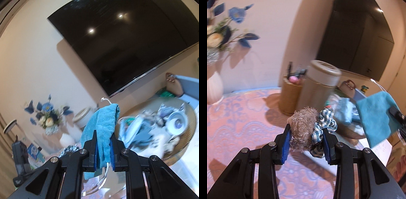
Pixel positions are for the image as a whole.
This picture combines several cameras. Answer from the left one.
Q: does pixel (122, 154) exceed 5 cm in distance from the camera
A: yes
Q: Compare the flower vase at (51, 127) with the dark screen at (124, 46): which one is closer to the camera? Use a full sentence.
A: Out of the flower vase at (51, 127) and the dark screen at (124, 46), closest to the camera is the dark screen.
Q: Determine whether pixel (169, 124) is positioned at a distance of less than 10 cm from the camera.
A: no
